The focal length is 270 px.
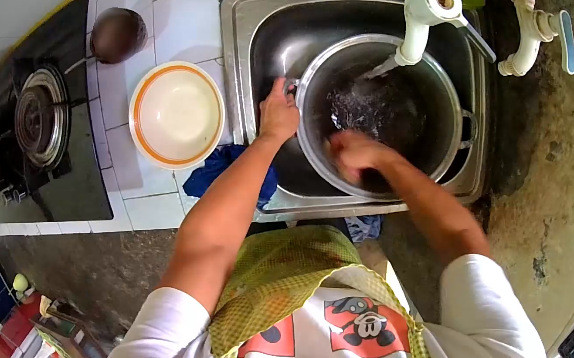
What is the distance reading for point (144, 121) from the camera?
1.421 ft

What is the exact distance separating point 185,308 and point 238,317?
0.052 meters

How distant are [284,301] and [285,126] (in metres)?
0.277

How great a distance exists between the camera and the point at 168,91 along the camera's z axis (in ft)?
1.345

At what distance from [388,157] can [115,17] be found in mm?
531

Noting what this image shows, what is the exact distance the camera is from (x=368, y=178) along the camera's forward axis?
1.745 ft

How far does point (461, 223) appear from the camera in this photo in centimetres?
29.5

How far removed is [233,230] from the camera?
32.5 cm

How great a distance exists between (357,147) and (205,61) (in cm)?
30.5

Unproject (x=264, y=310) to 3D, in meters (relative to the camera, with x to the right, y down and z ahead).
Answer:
(-0.022, 0.118, 0.222)

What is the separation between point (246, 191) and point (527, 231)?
47.9 centimetres

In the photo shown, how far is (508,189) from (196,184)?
597 mm

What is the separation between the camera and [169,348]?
17.6 cm

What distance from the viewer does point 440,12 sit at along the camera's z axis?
5.40 inches

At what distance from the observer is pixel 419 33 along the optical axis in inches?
7.42

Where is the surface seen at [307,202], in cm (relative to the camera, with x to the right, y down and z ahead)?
(3.7, 4.3, 48.9)

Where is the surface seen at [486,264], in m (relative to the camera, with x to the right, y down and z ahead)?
(0.221, 0.093, 0.227)

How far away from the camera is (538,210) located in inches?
11.65
